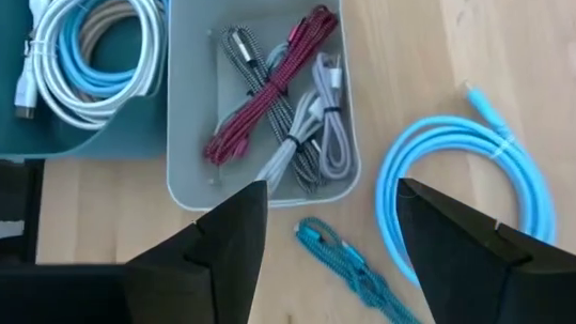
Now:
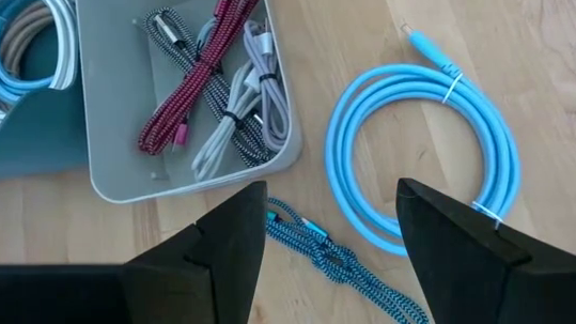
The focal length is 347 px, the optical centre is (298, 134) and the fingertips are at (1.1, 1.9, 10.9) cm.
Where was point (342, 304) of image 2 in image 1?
out of view
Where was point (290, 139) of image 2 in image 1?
[346, 172]
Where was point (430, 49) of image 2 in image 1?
[485, 107]
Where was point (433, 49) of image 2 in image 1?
[488, 108]
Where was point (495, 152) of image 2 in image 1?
[532, 211]
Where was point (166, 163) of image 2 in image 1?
[220, 169]
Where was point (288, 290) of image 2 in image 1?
[320, 304]
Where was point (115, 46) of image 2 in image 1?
[194, 56]
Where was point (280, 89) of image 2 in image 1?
[343, 123]
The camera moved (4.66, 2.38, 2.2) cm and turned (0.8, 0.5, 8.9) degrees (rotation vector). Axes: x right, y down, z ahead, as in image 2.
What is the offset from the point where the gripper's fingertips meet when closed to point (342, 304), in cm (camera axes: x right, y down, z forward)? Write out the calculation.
In image 1: out of view, so can't triangulate
Depth by eye ≈ 25.4 cm
Right of the camera = (x - centre x) · depth / focal length = (342 - 298) · 25.4 / 347 = 3.2 cm
Down from the camera = (y - centre y) · depth / focal length = (304 - 134) · 25.4 / 347 = 12.4 cm
Offset = (right, down, depth) - fingertips = (3.2, 12.4, 25.4) - (1.1, 1.9, 10.9) = (2.1, 10.5, 14.5) cm
Between the fingers? no
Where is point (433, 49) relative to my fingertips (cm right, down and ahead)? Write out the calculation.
In image 1: (488, 108)
Lens distortion: small
Without the rotation = (488, 108) rotated by (-0.8, -0.5, -8.9) degrees = (478, 84)
Shift in x = 478 - 433 = 45 px
Pixels from centre = 478 - 298 = 180 px
Depth = (focal length · move right - pixels from centre · move ahead) / shift = (347 · 4.66 - 180 · 2.2) / 45 = (1617.02 - 396) / 45 = 1221.02 / 45 = 27.1 cm
Right of the camera = (x - centre x) · depth / focal length = (433 - 298) · 27.1 / 347 = 10.5 cm
Down from the camera = (y - centre y) · depth / focal length = (49 - 134) · 27.1 / 347 = -6.6 cm
Offset = (right, down, depth) - fingertips = (10.5, -6.6, 27.1) - (1.1, 1.9, 10.9) = (9.4, -8.5, 16.2) cm
Between the fingers? no
